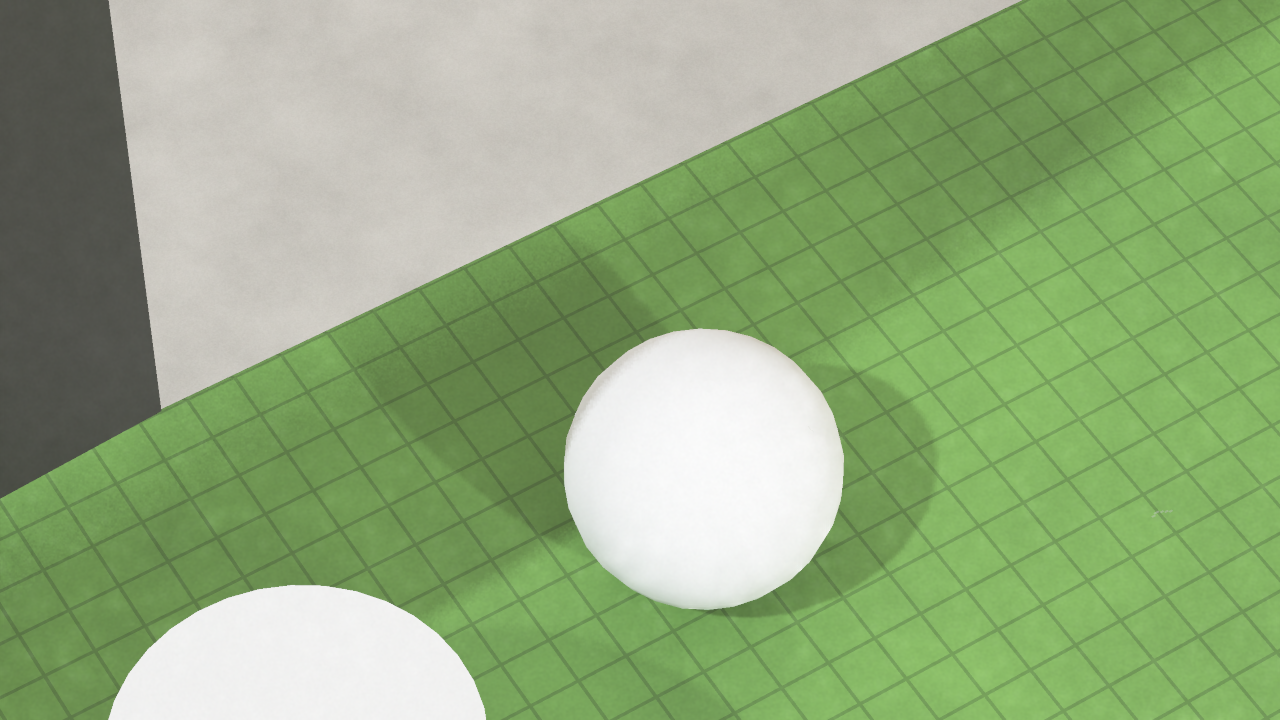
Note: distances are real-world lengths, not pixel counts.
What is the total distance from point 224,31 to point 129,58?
0.04 m

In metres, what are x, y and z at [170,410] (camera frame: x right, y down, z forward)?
(-0.084, 0.009, 0.686)

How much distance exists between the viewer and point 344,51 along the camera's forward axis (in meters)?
1.65

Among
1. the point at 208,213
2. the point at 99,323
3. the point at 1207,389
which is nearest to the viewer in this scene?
the point at 99,323

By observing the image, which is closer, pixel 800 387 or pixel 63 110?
pixel 63 110

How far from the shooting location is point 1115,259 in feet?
2.34

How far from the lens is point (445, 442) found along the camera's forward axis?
68.4 cm

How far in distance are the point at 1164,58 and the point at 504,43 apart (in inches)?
36.57

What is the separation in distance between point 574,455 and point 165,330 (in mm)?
933

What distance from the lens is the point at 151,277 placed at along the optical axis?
5.161 ft

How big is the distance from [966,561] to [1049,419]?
3.5 centimetres

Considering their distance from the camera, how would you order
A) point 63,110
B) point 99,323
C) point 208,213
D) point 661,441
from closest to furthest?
point 63,110
point 99,323
point 661,441
point 208,213

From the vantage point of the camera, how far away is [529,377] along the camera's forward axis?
69.3cm

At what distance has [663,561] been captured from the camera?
635mm

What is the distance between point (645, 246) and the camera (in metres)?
0.71

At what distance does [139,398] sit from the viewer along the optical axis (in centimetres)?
54.3

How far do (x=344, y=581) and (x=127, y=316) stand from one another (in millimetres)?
147

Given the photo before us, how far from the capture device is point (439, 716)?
0.985 ft

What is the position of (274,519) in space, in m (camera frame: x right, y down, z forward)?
(-0.064, 0.028, 0.673)

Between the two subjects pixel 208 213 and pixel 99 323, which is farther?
pixel 208 213

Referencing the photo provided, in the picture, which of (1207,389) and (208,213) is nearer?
(1207,389)

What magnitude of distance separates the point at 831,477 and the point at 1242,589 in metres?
0.08

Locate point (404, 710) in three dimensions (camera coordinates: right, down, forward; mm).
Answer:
(-18, 27, 301)
